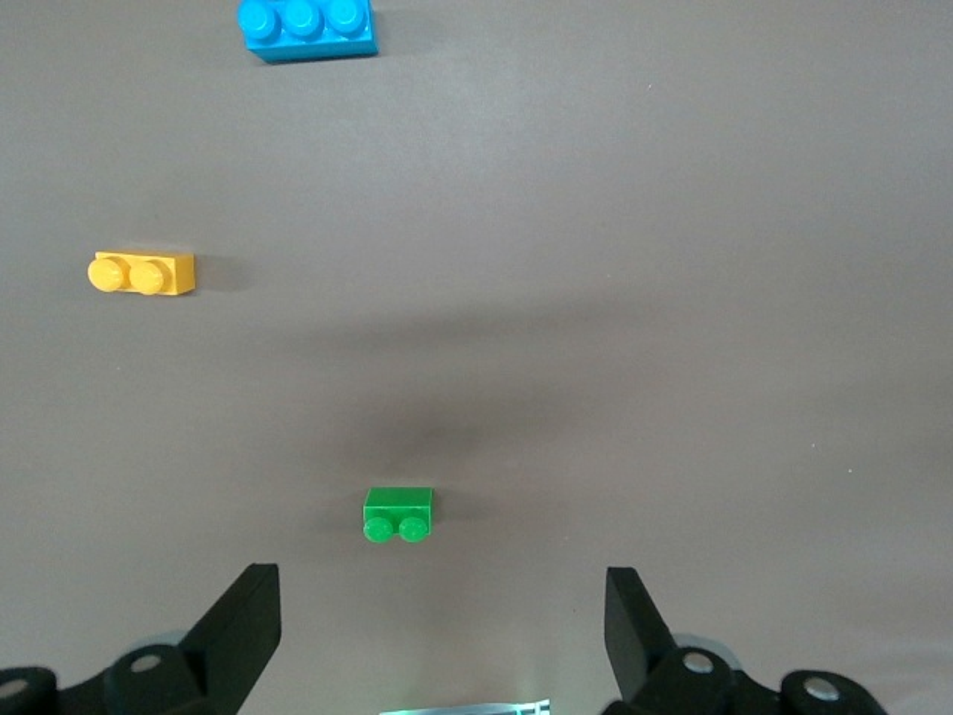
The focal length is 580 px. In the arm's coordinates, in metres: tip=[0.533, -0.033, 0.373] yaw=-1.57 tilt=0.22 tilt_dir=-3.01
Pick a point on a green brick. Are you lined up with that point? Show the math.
Green brick: pixel (399, 516)
Spot straight below the gripper: (456, 308)
Error right in the picture ~ -0.060 m
Error up in the picture ~ -0.191 m
Picture right, in the arm's axes = (cos(yaw), sin(yaw)) = (cos(-1.57), sin(-1.57)) = (0.001, -1.000)
Picture up, in the arm's axes = (-sin(yaw), cos(yaw)) = (1.000, 0.001)
Move = error right * picture right + error up * picture up = -0.060 * (0.001, -1.000) + (-0.191) * (1.000, 0.001) = (-0.191, 0.060) m
Target = tip + move = (0.533, -0.033) + (-0.191, 0.060) = (0.342, 0.027) m
Length of the move = sqrt((-0.191)**2 + 0.060**2) = 0.200 m
Lined up (within 0.02 m)? 0.200 >= 0.02, so no
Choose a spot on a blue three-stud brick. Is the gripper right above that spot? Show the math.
Blue three-stud brick: pixel (308, 24)
Spot straight below the gripper: (456, 308)
Error right in the picture ~ -0.100 m
Error up in the picture ~ 0.221 m
Picture right, in the arm's axes = (cos(yaw), sin(yaw)) = (cos(-1.57), sin(-1.57)) = (0.001, -1.000)
Picture up, in the arm's axes = (-sin(yaw), cos(yaw)) = (1.000, 0.001)
Move = error right * picture right + error up * picture up = -0.100 * (0.001, -1.000) + 0.221 * (1.000, 0.001) = (0.221, 0.100) m
Target = tip + move = (0.533, -0.033) + (0.221, 0.100) = (0.754, 0.067) m
Length of the move = sqrt(0.221**2 + 0.100**2) = 0.243 m
Lined up (within 0.02 m)? 0.243 >= 0.02, so no
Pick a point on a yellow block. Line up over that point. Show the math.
Yellow block: pixel (143, 274)
Spot straight below the gripper: (456, 308)
Error right in the picture ~ -0.246 m
Error up in the picture ~ 0.045 m
Picture right, in the arm's axes = (cos(yaw), sin(yaw)) = (cos(-1.57), sin(-1.57)) = (0.001, -1.000)
Picture up, in the arm's axes = (-sin(yaw), cos(yaw)) = (1.000, 0.001)
Move = error right * picture right + error up * picture up = -0.246 * (0.001, -1.000) + 0.045 * (1.000, 0.001) = (0.045, 0.246) m
Target = tip + move = (0.533, -0.033) + (0.045, 0.246) = (0.578, 0.213) m
Length of the move = sqrt(0.045**2 + 0.246**2) = 0.250 m
Lined up already (within 0.02 m)? 0.250 >= 0.02, so no
